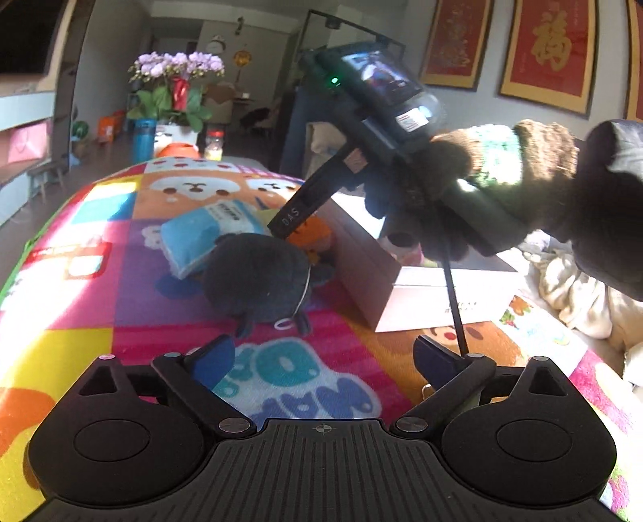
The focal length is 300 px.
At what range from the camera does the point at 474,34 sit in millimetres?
1576

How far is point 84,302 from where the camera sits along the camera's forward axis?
195mm

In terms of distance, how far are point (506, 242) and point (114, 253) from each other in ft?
1.186

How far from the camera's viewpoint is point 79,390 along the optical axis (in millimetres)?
61

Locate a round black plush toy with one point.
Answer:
(257, 273)

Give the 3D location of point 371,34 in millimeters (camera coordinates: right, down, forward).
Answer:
(459, -2159, 2177)

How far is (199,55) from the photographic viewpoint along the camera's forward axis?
3.010ft

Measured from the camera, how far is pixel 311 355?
224 mm

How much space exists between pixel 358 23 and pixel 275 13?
6.832ft

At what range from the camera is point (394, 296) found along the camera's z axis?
0.813ft

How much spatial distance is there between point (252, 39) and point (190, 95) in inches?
185.50

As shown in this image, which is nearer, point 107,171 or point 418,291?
point 418,291

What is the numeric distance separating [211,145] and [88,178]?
5.042 feet

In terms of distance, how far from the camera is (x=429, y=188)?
175 millimetres

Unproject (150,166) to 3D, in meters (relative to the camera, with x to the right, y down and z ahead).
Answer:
(-0.351, -0.201, 0.520)

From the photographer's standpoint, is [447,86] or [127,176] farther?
[447,86]

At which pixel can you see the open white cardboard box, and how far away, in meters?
(437, 292), 0.266 meters

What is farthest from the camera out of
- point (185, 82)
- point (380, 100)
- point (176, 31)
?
point (176, 31)

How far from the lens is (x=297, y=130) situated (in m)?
2.177
